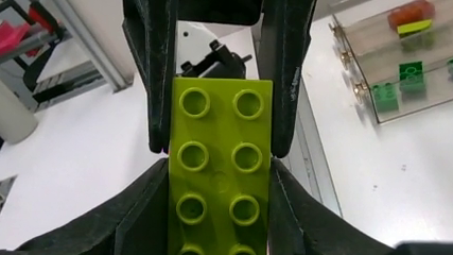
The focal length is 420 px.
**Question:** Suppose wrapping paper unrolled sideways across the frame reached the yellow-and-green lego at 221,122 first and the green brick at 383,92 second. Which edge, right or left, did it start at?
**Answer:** left

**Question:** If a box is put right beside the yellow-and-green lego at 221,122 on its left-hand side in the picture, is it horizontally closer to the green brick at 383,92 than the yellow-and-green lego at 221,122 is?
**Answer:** no

